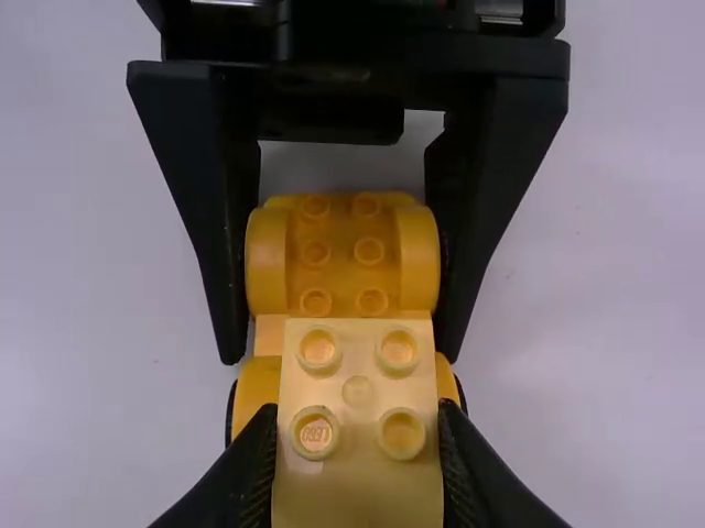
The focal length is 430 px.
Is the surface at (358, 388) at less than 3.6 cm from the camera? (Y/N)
N.
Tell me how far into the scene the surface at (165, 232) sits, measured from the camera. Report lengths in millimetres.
About 158 mm from the camera.
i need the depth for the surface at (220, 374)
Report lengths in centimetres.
Somewhere near 13.7 cm.
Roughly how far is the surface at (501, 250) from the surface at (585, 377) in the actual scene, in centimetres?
5.1 cm or so.
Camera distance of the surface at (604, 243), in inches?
Close to 6.4 in.
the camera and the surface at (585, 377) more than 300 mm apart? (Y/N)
N.
